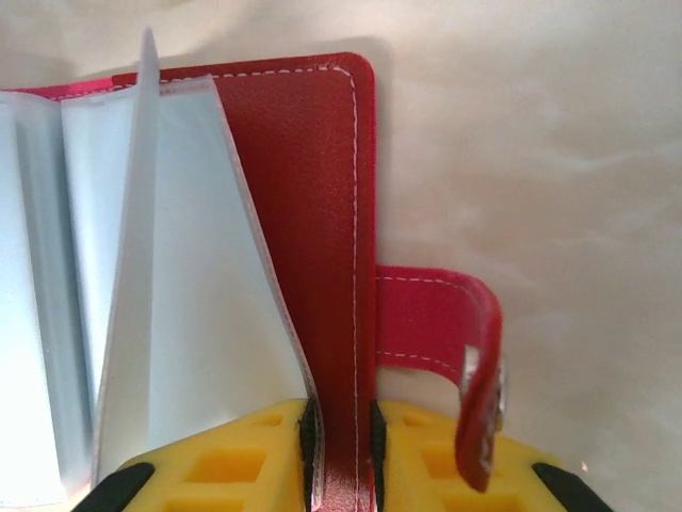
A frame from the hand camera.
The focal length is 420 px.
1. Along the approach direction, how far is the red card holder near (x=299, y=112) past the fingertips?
2.3 cm or so.
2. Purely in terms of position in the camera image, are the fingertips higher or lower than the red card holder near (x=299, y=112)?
The fingertips are lower in the camera image.
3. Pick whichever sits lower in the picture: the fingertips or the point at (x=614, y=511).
In the picture, the point at (x=614, y=511) appears lower than the fingertips.
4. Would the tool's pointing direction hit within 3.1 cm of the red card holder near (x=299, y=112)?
no
